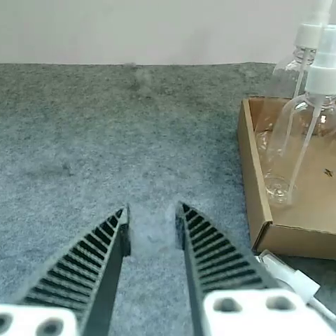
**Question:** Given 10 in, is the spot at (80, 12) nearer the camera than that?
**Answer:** No

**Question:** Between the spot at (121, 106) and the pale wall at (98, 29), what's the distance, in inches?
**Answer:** Straight line: 4.7 in.

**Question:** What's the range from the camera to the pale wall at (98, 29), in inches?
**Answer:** That's 16.1 in.

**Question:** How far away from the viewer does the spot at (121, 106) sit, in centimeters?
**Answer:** It's 37.3 cm away.

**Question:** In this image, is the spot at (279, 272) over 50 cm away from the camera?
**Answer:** No

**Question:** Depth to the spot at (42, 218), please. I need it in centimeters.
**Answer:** It's 26.2 cm away.

